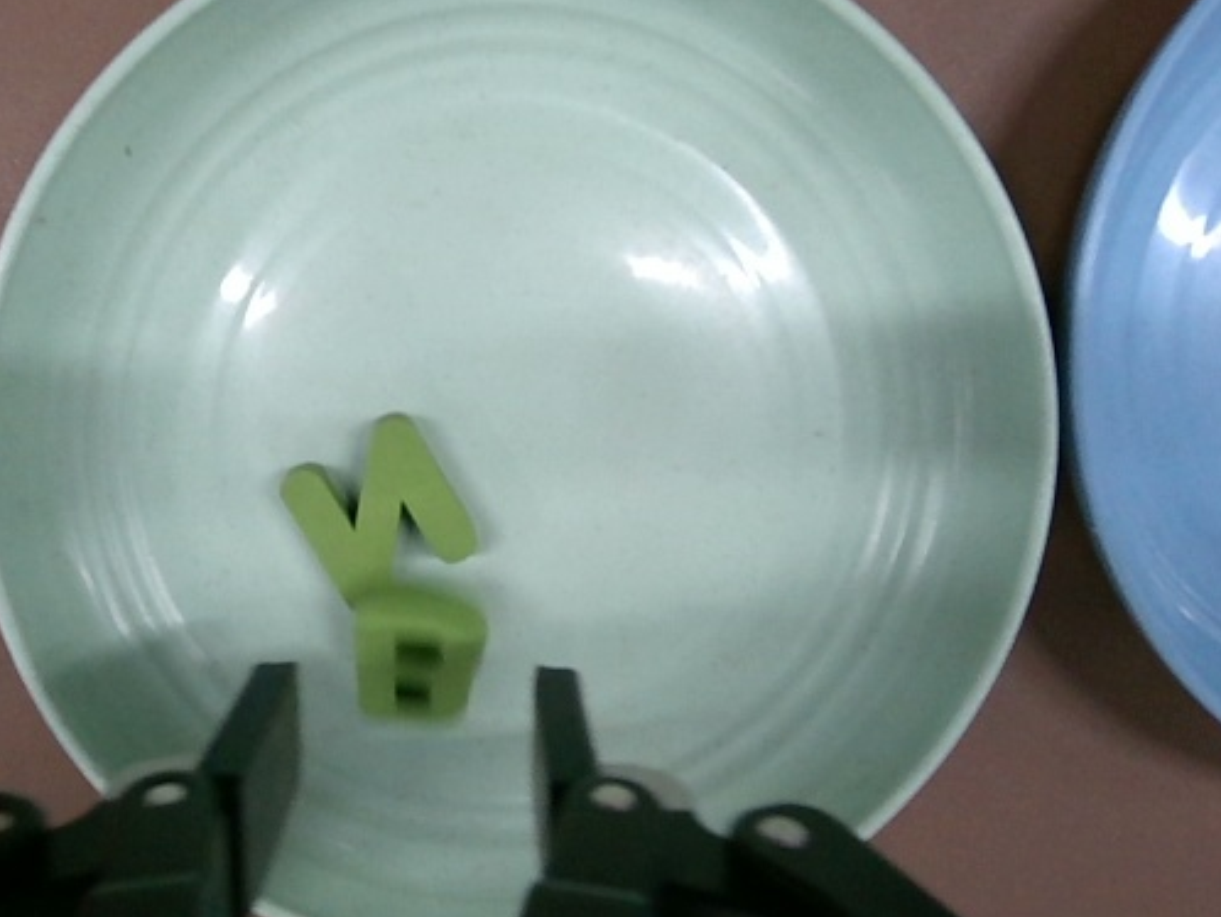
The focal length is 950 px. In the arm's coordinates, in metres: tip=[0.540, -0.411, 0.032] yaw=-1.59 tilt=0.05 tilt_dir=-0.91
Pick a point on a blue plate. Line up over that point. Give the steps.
Blue plate: at (1160, 280)
Going straight down, the gripper lands at: (416, 704)
Gap right in the picture ~ 0.156 m
Gap up in the picture ~ 0.079 m
Picture right, in the arm's axes = (cos(yaw), sin(yaw)) = (cos(-1.59), sin(-1.59)) = (-0.019, -1.000)
Picture up, in the arm's axes = (-sin(yaw), cos(yaw)) = (1.000, -0.019)
Move = gap right * picture right + gap up * picture up = 0.156 * (-0.019, -1.000) + 0.079 * (1.000, -0.019) = (0.076, -0.158) m
Target = tip + move = (0.540, -0.411) + (0.076, -0.158) = (0.616, -0.569) m
Distance to move = sqrt(0.076**2 + (-0.158)**2) = 0.175 m
Lined up before moving (within 0.02 m)? 0.175 >= 0.02, so no
